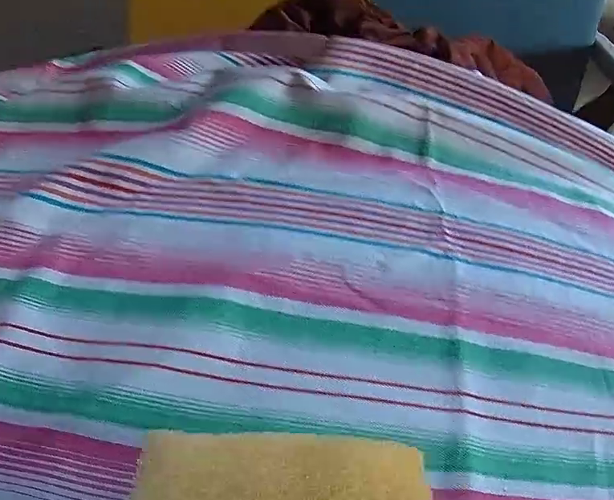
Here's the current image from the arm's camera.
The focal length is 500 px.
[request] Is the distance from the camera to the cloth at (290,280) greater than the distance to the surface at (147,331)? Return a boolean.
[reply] True
